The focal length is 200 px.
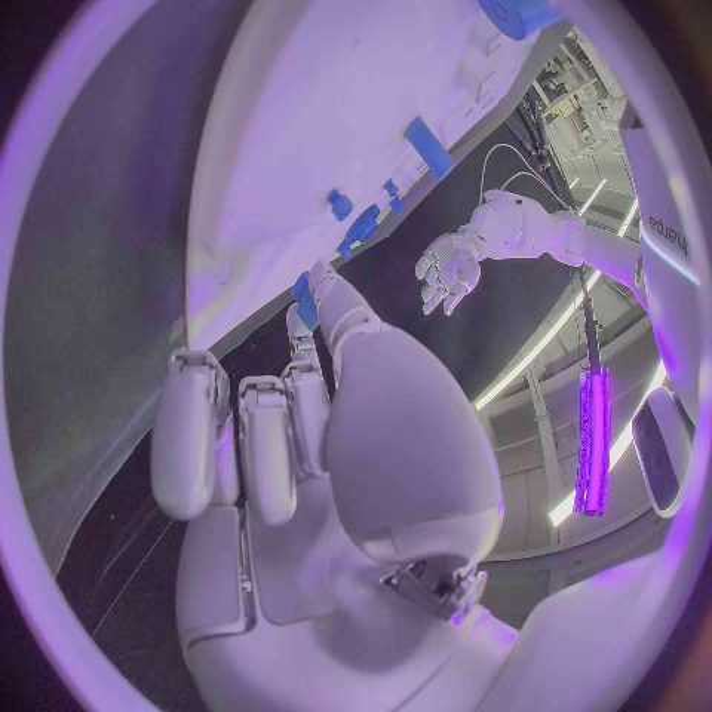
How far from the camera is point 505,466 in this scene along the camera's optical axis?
219.3cm

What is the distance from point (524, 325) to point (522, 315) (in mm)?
76

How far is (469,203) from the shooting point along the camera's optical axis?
0.580m

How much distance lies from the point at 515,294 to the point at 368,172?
1355 mm

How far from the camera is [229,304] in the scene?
140 mm

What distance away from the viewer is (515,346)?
1145mm

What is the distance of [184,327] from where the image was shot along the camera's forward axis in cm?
10.1

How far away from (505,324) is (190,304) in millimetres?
1490

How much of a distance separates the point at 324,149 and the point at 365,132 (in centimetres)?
2.5

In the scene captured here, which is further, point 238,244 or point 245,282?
point 245,282

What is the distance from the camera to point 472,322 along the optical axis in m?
1.079

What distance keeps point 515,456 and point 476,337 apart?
224.2cm

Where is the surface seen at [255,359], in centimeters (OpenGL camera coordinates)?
(-38.7, -1.3, -77.4)

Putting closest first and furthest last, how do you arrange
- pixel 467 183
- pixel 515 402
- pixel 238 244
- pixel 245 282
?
1. pixel 238 244
2. pixel 245 282
3. pixel 467 183
4. pixel 515 402

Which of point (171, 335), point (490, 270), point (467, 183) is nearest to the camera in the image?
point (171, 335)

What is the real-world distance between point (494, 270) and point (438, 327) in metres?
0.437

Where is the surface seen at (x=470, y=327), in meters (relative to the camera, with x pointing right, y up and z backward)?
(0.746, 0.142, -1.093)

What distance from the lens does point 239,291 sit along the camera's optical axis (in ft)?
0.463

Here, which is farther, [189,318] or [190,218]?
[189,318]

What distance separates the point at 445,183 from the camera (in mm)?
566

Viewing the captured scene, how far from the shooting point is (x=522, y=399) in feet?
7.423

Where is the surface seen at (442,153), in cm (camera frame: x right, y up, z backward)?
(5.7, 9.8, -9.0)

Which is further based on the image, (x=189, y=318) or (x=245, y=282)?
(x=245, y=282)
